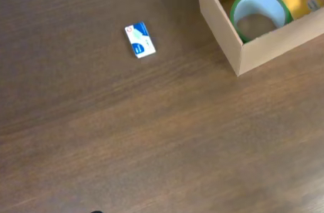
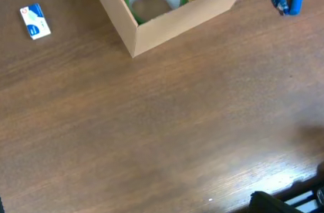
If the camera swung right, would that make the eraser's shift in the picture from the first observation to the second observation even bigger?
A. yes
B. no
A

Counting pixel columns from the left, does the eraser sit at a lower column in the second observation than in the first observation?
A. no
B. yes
B

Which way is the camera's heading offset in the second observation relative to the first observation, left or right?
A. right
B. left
A

